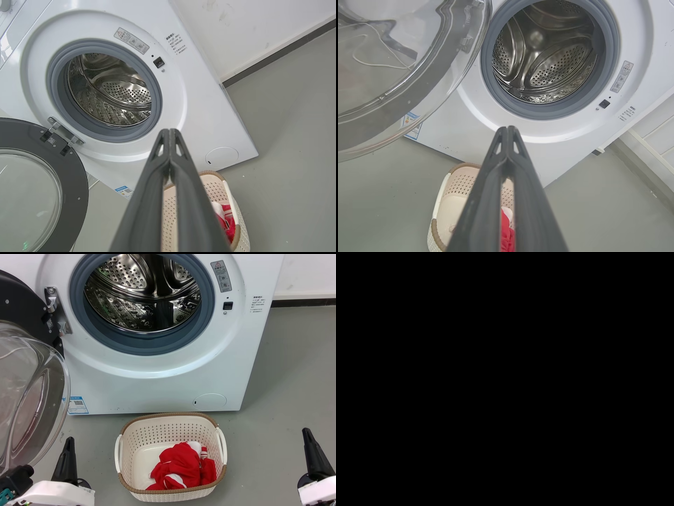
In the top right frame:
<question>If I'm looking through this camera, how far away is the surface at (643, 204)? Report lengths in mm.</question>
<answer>About 1176 millimeters</answer>
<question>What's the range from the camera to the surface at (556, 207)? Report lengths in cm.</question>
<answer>About 79.1 centimeters</answer>
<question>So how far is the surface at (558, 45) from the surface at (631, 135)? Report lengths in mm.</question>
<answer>About 1442 millimeters</answer>
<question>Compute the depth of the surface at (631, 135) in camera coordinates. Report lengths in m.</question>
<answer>About 1.657 meters</answer>
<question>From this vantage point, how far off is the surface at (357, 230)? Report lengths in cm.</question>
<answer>About 42.0 centimeters</answer>
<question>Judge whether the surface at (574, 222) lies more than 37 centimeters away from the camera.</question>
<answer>Yes</answer>
